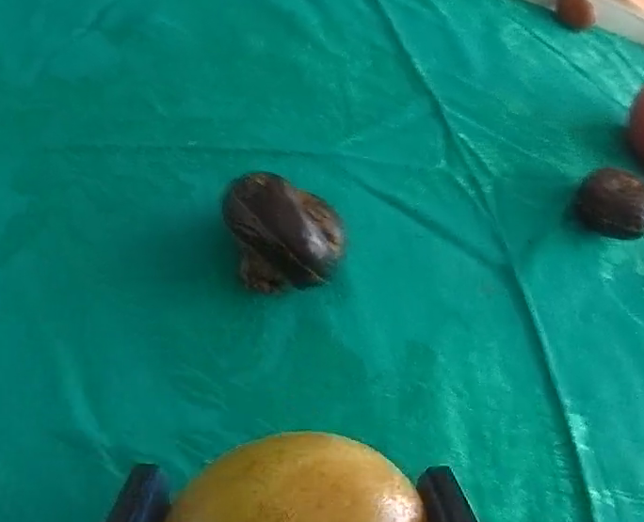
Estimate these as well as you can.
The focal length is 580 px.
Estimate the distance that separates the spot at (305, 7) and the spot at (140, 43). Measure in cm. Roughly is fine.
10
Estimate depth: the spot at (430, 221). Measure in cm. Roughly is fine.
22
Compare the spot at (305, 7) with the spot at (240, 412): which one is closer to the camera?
spot at (240, 412)
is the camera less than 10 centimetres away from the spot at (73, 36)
no
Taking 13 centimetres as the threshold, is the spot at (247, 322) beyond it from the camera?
yes
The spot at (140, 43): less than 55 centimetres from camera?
yes
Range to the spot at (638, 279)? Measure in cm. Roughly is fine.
24
